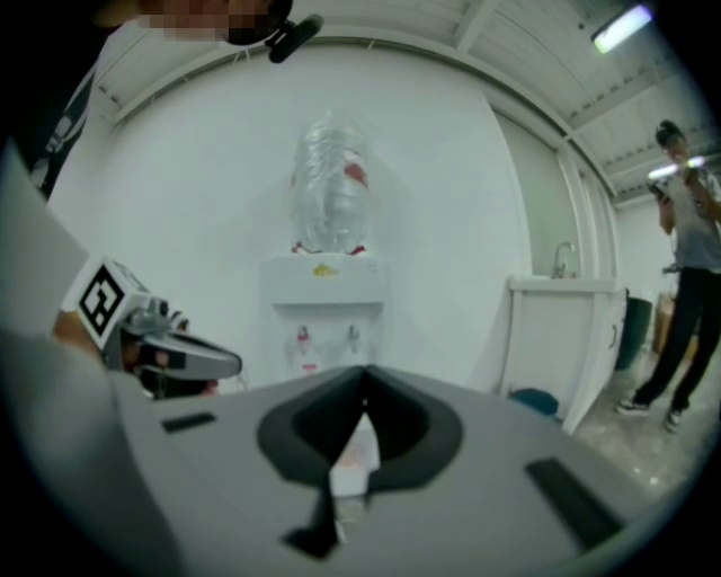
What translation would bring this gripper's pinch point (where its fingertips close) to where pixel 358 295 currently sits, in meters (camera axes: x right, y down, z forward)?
(-0.004, -0.026, 0.265)

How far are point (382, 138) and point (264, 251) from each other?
0.771 m

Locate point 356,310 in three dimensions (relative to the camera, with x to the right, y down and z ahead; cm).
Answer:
(-1.8, 6.5, 40.7)

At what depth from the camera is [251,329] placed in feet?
2.041

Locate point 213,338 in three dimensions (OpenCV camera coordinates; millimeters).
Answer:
(-680, 249, 598)

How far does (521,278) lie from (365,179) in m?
0.907

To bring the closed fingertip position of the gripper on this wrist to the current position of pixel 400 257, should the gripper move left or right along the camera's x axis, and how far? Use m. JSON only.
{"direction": "right", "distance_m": 0.158}

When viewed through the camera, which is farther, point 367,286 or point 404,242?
point 404,242

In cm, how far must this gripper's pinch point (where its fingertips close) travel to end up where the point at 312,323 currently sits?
30.9

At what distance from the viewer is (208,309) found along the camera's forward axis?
23.41 inches

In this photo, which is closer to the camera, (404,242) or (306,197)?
(306,197)

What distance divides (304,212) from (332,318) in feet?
0.921

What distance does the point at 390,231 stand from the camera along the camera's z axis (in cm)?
68.3

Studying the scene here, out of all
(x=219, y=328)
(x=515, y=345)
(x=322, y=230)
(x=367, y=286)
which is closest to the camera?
(x=367, y=286)

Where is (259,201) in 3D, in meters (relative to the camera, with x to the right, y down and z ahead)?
(-0.451, -0.356, 0.623)

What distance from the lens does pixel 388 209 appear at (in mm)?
682

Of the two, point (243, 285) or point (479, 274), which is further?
point (479, 274)

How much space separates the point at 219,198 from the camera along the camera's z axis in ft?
1.965

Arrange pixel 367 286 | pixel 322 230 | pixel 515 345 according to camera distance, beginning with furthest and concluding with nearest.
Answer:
1. pixel 515 345
2. pixel 322 230
3. pixel 367 286

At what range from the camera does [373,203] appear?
2.214ft

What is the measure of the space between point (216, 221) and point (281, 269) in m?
0.605

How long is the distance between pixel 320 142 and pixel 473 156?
2.949 feet

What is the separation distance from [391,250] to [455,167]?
0.602m

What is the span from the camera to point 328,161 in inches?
15.62

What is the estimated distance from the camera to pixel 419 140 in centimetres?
70.3

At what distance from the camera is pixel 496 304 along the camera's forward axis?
74.8 cm

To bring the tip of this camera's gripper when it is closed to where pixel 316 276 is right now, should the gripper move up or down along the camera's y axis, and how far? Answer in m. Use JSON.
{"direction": "up", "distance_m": 0.068}
